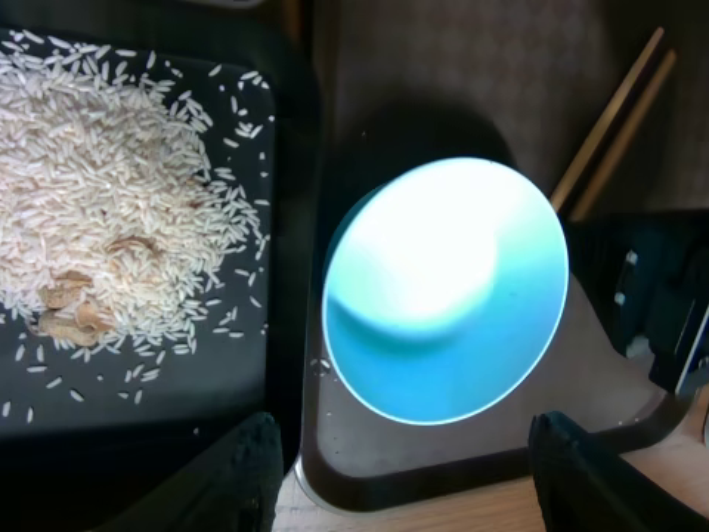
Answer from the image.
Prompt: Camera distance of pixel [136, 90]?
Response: 19 centimetres

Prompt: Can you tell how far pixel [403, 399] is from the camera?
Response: 22 centimetres

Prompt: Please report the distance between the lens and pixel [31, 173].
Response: 19 centimetres

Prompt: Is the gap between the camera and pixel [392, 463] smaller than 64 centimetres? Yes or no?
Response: yes

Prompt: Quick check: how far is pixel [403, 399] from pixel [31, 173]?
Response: 17 centimetres

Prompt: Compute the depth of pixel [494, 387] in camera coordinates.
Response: 23 centimetres

